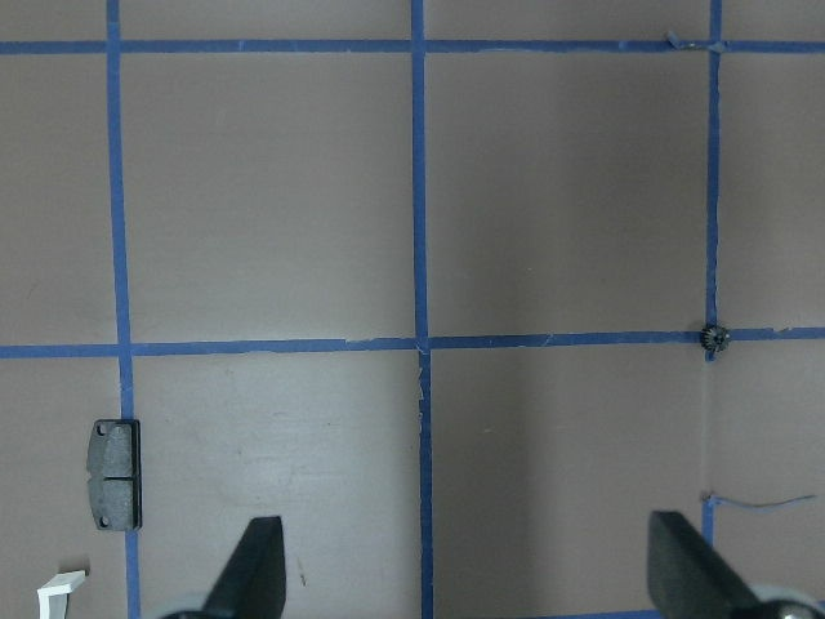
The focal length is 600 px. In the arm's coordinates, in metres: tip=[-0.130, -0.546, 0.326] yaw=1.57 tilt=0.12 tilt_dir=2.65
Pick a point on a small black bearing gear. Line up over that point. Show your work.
Small black bearing gear: at (714, 335)
Spot straight below the gripper: (411, 380)
Error right in the picture ≈ 0.252 m
Error up in the picture ≈ 0.029 m
Picture right, in the arm's axes = (cos(yaw), sin(yaw)) = (cos(1.57), sin(1.57)) = (0.001, 1.000)
Picture up, in the arm's axes = (-sin(yaw), cos(yaw)) = (-1.000, 0.001)
Move = error right × picture right + error up × picture up = 0.252 × (0.001, 1.000) + 0.029 × (-1.000, 0.001) = (-0.029, 0.252) m
New position = tip + move = (-0.130, -0.546) + (-0.029, 0.252) = (-0.159, -0.294) m
Distance to move = √((-0.029)² + 0.252²) = 0.254 m
Already lined up (within 0.02 m)? 0.254 ≥ 0.02, so no
